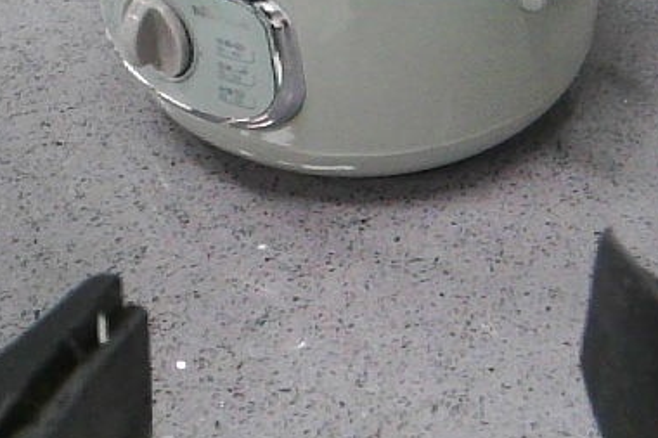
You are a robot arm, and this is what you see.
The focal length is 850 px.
A person stands in front of the camera, facing it. Which of their hands, right or left, is farther from the knob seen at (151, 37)? left
Is the knob in the direction the gripper goes when it moves right in the camera image? no
